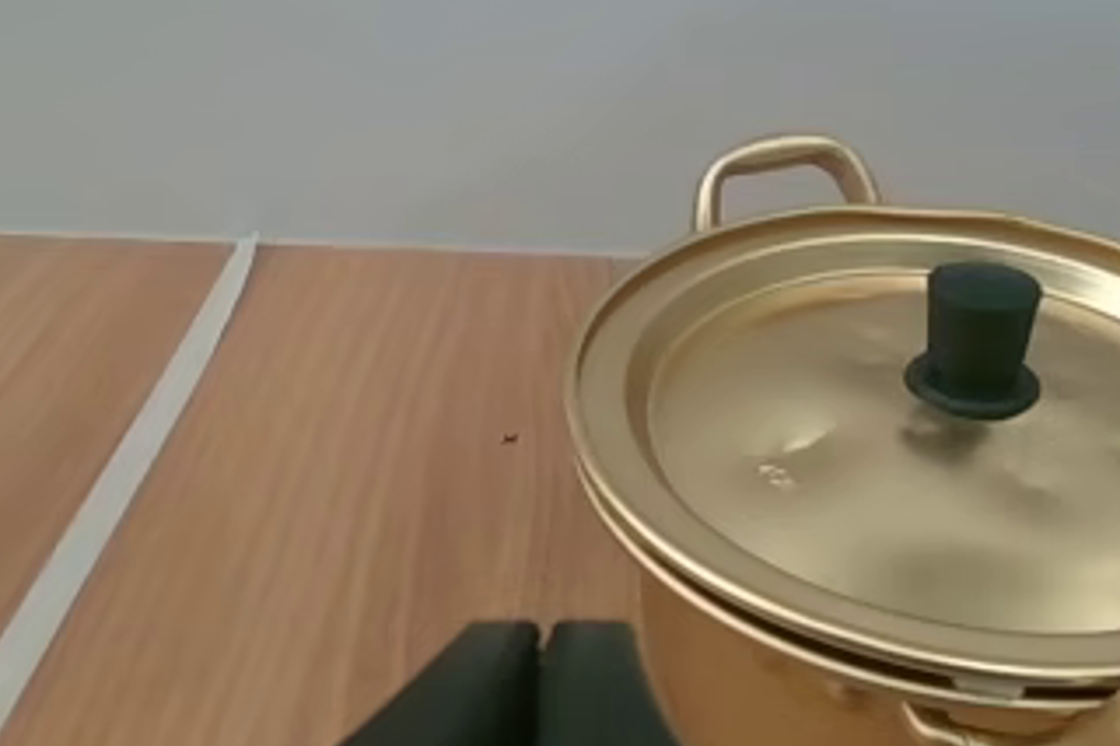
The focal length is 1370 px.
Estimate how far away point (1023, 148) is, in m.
0.480
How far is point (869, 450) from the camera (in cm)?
27.2
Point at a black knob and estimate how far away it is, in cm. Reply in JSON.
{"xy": [985, 306], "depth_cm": 27.2}
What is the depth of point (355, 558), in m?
0.351
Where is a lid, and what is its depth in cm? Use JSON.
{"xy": [827, 411], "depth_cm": 28.3}
